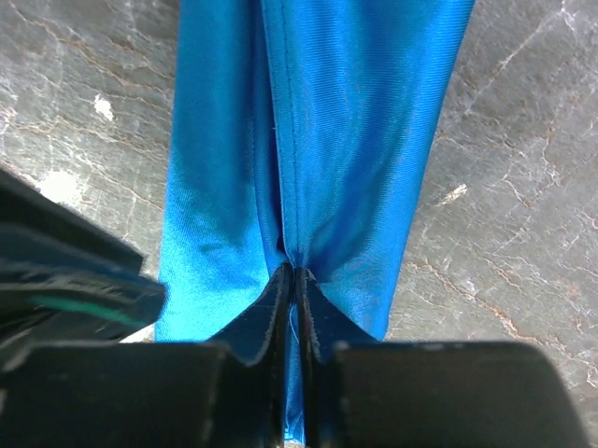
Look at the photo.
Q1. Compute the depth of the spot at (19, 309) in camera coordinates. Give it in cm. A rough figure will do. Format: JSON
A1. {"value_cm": 6}

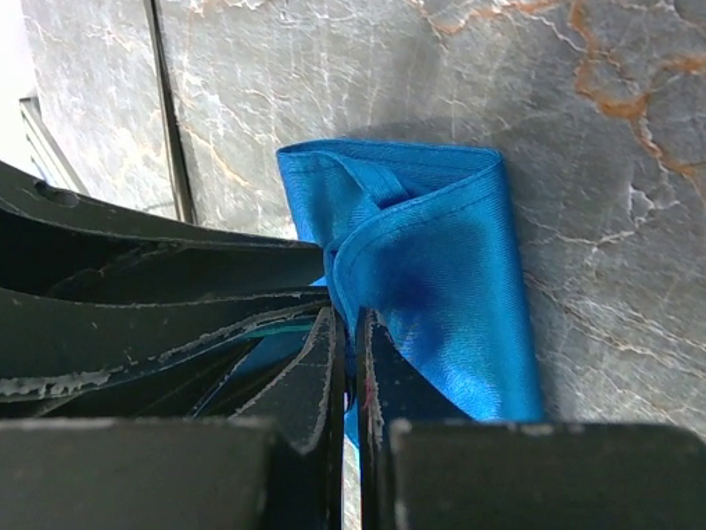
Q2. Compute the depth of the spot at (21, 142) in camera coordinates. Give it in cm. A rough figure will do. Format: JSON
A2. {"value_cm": 62}

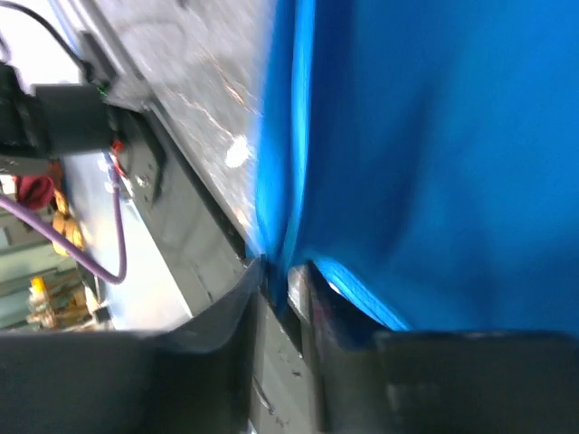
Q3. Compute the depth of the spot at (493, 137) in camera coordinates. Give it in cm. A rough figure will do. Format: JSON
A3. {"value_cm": 10}

